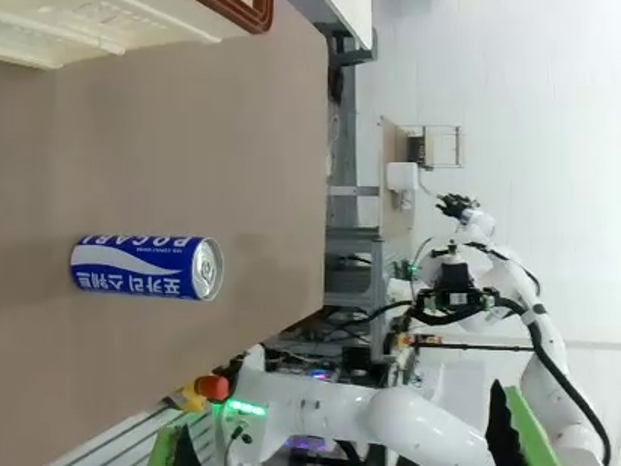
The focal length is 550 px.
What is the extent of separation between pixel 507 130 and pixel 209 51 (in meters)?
4.216

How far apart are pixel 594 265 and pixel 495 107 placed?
1.591m

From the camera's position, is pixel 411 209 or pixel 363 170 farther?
pixel 363 170

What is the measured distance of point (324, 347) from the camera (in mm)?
2895

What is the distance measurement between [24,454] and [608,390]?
489.0 centimetres

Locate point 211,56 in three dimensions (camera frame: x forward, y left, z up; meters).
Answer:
(0.680, 0.128, 0.232)

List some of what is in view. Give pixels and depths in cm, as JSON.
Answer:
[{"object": "blue can", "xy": [145, 266], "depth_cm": 43.0}]

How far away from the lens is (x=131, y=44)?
14.38 inches

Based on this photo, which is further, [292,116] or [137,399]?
[292,116]

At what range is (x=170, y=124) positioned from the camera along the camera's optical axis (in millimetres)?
604

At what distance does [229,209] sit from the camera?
0.754 meters

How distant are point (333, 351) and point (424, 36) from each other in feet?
10.213

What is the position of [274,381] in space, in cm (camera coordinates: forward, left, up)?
(103.2, 7.1, -28.8)

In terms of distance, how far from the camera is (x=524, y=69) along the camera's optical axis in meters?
4.330

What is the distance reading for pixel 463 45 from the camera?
4508 millimetres

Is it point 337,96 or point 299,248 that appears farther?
point 337,96

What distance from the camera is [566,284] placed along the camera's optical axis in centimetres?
429.2

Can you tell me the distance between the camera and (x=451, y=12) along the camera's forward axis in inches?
178.06
